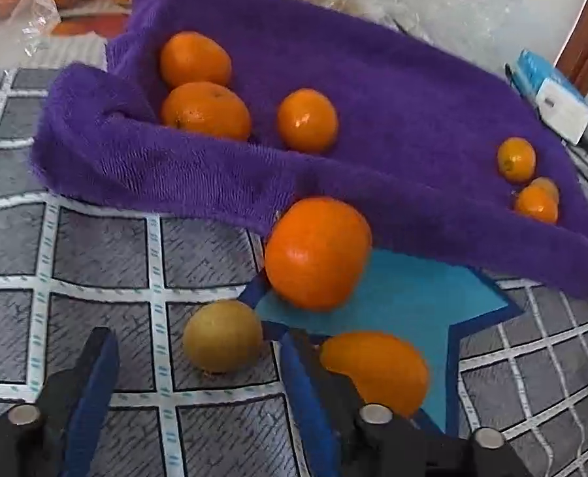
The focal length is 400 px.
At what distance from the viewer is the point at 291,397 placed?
108mm

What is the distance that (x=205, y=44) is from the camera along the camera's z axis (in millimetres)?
194

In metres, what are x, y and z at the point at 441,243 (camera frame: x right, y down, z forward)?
(0.074, 0.002, 0.190)

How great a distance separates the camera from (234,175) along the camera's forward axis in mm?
149

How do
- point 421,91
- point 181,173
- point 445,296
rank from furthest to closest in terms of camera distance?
1. point 421,91
2. point 445,296
3. point 181,173

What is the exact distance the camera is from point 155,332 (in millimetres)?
130

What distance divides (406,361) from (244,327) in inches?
2.20

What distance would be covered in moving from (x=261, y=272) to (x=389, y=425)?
0.091m

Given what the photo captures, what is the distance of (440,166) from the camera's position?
25.2 centimetres

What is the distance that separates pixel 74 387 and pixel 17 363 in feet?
0.148

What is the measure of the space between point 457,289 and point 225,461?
0.462 ft

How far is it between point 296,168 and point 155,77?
93mm

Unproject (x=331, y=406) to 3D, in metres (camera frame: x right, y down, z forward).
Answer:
(0.010, 0.038, 0.086)

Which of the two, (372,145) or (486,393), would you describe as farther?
(372,145)

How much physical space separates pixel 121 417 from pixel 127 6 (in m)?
0.325

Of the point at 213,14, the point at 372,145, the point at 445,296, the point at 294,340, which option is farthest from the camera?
the point at 213,14

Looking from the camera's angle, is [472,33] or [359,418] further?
[472,33]

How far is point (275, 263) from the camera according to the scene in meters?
0.140

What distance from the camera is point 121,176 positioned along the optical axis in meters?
0.147

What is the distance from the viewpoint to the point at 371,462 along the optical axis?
0.235ft

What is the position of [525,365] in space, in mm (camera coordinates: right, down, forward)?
(128, 65, 182)

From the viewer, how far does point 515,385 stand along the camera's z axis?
0.562 ft

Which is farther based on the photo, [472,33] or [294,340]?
[472,33]
